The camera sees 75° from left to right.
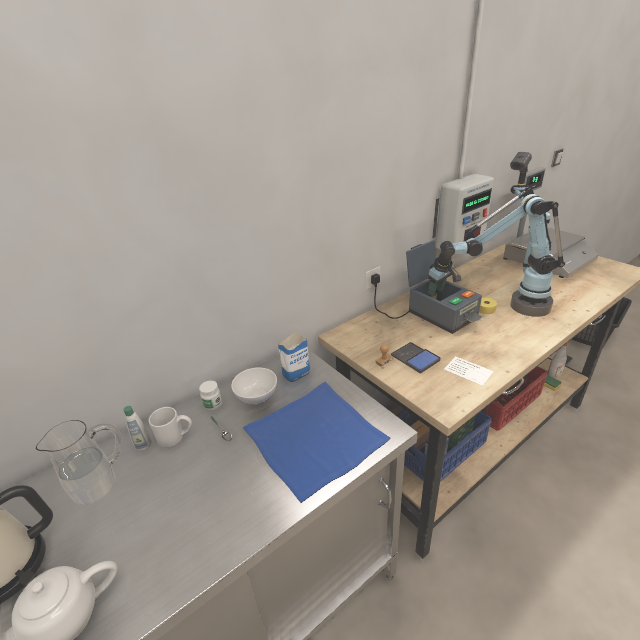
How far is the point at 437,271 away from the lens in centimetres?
164.4

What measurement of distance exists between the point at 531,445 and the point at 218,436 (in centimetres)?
179.3

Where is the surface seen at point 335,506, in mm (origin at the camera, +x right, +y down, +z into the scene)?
(46, 552, 1222)

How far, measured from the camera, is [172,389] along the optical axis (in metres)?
1.356

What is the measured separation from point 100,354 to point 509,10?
1929 millimetres

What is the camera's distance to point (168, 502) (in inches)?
42.66

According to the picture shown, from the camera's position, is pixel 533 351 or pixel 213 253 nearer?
pixel 213 253

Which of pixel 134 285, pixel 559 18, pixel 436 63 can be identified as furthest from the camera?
pixel 559 18

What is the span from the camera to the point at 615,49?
2.210 meters

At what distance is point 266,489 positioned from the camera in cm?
109.8

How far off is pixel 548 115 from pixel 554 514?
6.352ft

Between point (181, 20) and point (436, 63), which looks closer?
point (181, 20)

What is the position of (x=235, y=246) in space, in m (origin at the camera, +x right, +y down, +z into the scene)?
(-0.263, -0.229, 1.285)

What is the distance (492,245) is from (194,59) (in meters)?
1.773

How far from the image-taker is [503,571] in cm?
172.4

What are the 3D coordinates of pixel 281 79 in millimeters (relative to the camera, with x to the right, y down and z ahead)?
(-108, -677, 1161)

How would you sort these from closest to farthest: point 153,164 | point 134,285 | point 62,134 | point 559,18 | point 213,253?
point 62,134, point 153,164, point 134,285, point 213,253, point 559,18

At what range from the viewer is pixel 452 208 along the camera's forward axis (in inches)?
69.47

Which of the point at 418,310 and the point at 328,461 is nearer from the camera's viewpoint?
the point at 328,461

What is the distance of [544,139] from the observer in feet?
7.012

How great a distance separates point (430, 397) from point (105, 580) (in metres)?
0.990

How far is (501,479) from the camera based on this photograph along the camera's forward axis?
6.840ft

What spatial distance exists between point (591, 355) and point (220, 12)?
2.325m
